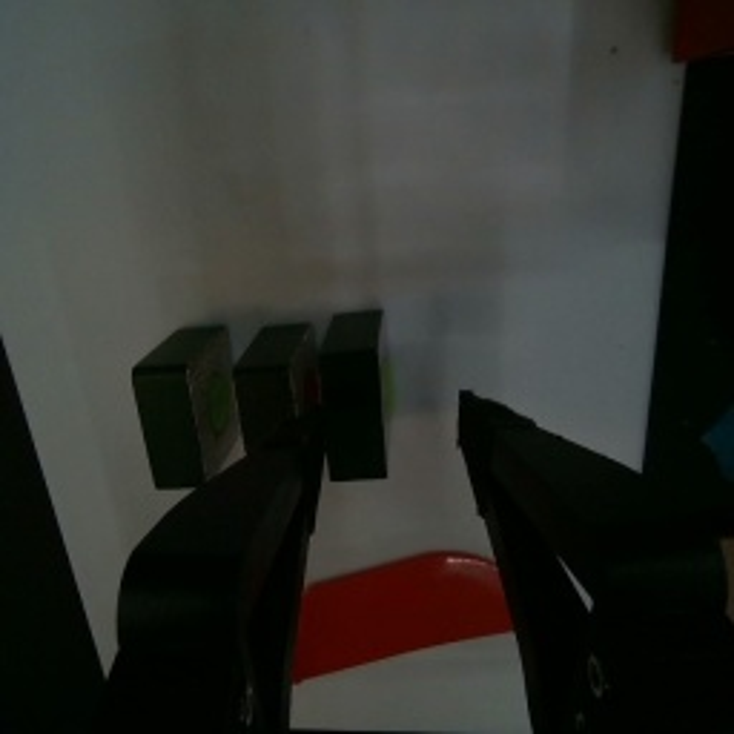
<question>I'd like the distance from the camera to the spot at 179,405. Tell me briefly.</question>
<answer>The depth is 15.0 cm.</answer>
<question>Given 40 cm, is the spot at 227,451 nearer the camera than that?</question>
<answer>Yes</answer>
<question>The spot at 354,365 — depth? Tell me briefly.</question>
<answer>It's 14.6 cm away.</answer>
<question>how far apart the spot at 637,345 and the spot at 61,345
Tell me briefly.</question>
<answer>It comes to 23.1 cm.</answer>
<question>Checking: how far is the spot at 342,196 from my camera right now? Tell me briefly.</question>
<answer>16.1 cm.</answer>
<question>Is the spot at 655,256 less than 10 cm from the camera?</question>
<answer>No</answer>
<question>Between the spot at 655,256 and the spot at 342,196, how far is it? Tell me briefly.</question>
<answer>About 11.3 cm apart.</answer>
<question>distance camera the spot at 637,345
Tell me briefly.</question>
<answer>Close to 16.9 cm.</answer>
